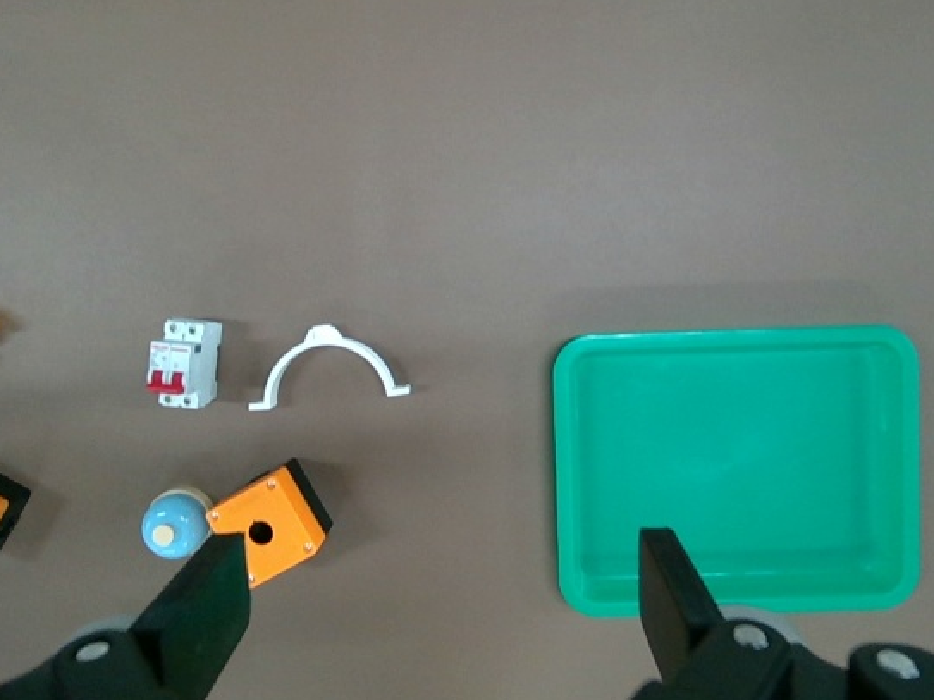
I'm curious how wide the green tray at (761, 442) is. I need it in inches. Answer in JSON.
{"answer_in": 13.2}

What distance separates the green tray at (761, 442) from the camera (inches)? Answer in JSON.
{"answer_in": 24.9}

